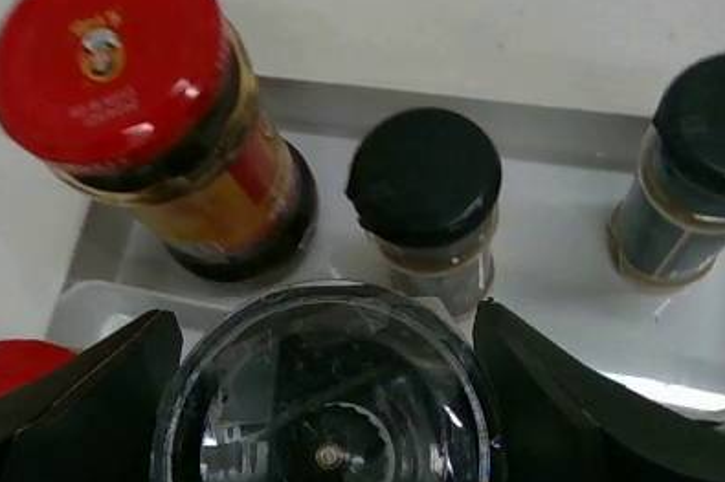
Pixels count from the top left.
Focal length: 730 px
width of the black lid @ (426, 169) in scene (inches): 1.6
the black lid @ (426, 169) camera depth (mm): 192
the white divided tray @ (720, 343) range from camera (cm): 26.3
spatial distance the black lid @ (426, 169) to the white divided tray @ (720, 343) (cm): 14.7
